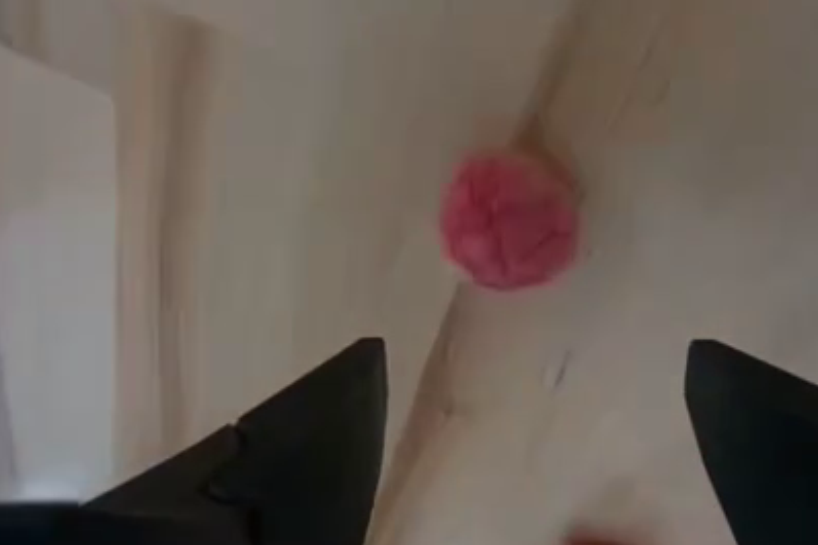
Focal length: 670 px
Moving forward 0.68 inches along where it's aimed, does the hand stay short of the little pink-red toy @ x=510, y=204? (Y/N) Y.
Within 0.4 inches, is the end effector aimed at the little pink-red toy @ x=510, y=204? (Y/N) N.
